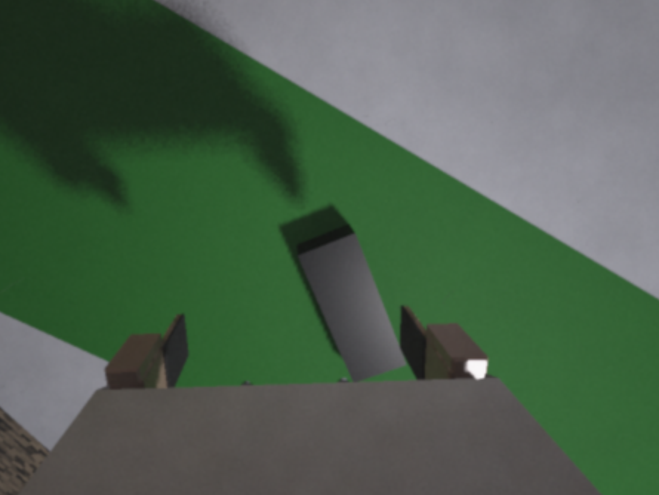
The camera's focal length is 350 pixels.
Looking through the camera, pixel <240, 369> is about 29.1 cm away.
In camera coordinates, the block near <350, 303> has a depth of 25.6 cm.
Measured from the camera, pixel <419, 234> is 27.0 cm away.
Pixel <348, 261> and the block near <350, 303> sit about 3.1 cm from each other.
